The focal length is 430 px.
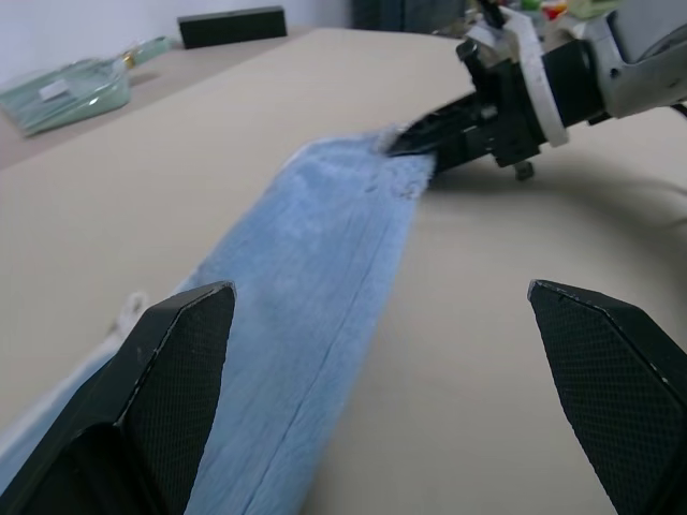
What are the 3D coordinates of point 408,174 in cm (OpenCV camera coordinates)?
(4.5, -5.8, 29.3)

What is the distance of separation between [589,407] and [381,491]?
0.296ft

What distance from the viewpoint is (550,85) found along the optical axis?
0.819 feet

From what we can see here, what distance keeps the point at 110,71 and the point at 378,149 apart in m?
0.384

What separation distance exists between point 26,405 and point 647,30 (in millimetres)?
350

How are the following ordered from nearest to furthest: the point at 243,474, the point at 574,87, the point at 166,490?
the point at 166,490
the point at 243,474
the point at 574,87

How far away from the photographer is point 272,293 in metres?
0.219

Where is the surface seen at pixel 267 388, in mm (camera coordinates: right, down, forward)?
(-31, 53, 172)

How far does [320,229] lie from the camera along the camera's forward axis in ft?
0.846

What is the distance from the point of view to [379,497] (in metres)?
0.142

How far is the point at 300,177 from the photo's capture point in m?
0.306

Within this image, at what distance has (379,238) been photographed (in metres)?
0.249

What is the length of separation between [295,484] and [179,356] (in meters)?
0.094

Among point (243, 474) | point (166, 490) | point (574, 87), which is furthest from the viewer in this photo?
point (574, 87)

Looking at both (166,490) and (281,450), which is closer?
(166,490)

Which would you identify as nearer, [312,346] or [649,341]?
[649,341]

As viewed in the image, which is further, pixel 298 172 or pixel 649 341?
pixel 298 172

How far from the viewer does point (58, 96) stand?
0.476 meters

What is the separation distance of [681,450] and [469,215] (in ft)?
0.728

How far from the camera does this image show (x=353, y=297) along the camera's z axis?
8.42 inches

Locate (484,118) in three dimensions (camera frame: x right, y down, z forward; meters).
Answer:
(0.090, -0.089, 0.268)

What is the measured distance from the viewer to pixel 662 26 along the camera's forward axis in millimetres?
213

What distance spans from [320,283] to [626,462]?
166mm
